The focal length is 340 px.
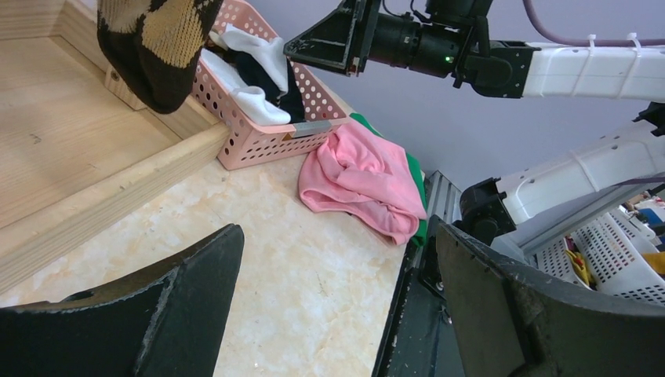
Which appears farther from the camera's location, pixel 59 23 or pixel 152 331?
pixel 59 23

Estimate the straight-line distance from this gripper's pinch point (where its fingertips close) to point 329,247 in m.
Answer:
0.30

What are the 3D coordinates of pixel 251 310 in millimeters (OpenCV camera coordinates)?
(-82, 116, 320)

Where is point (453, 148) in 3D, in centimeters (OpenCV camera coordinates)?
(28.1, -9.7, 82.2)

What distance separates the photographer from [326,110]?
54.7 cm

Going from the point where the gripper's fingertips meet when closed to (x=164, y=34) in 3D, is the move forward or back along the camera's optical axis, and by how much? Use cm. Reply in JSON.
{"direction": "forward", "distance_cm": 3.9}

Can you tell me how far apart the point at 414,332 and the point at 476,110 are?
1.769 ft

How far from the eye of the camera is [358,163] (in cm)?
56.5

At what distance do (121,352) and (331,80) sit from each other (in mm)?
834

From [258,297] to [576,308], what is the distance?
31.1 cm

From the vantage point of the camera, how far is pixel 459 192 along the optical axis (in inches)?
33.54

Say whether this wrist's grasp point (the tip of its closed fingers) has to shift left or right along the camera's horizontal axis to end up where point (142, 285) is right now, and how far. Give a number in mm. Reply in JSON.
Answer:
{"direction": "left", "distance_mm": 47}

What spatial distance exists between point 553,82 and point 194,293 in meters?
0.44

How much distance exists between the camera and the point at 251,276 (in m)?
0.34

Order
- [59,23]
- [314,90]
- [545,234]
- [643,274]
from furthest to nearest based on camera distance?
[545,234]
[643,274]
[314,90]
[59,23]

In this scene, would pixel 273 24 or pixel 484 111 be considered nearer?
pixel 484 111

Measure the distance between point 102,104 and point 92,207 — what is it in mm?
177

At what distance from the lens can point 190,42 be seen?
193mm

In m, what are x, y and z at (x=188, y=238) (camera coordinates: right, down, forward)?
(-0.146, 0.048, 0.329)

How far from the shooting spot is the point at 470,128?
2.589 feet

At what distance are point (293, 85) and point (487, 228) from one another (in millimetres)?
374

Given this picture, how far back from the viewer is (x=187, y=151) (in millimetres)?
328

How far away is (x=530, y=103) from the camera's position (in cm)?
72.6

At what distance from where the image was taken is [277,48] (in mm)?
439

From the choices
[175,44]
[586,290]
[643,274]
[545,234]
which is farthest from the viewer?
[545,234]

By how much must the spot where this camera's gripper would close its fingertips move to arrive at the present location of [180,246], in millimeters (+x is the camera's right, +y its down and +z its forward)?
(-149, 35, 170)

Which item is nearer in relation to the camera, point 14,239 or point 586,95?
point 14,239
